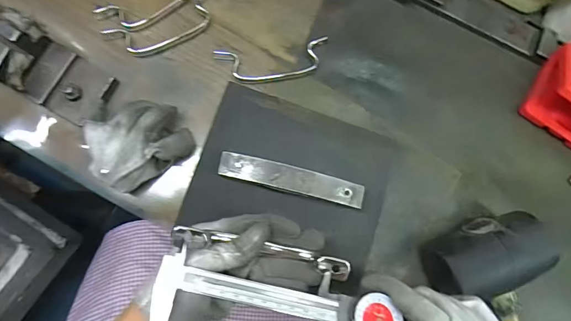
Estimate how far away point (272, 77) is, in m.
0.421
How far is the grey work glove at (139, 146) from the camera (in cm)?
37.1
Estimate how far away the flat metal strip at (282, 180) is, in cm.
37.6
